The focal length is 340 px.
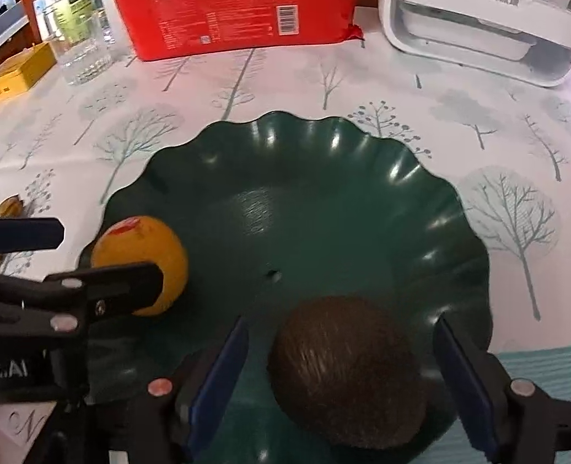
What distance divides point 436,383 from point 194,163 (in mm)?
203

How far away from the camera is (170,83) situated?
338 millimetres

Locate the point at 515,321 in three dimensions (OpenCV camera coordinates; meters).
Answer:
(0.136, 0.056, 0.163)

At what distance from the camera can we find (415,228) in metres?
0.189

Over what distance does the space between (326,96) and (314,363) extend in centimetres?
24.9

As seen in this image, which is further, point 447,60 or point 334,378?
point 447,60

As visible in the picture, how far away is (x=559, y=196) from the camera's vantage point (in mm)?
208

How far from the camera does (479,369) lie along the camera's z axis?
0.232ft

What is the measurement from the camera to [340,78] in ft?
1.013

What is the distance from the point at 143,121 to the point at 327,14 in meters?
0.230

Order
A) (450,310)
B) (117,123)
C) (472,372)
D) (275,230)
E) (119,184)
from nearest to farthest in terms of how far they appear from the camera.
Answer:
(472,372) → (450,310) → (275,230) → (119,184) → (117,123)

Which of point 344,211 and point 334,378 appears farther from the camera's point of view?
point 344,211

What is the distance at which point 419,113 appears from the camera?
271 mm

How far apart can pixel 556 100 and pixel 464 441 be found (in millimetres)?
386

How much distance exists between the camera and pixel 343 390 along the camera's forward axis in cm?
11.1

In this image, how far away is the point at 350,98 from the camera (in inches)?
11.40

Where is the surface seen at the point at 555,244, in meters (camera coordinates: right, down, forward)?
(0.194, 0.010, 0.186)

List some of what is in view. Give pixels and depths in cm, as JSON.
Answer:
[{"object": "green plate", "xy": [339, 160], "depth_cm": 22.4}]
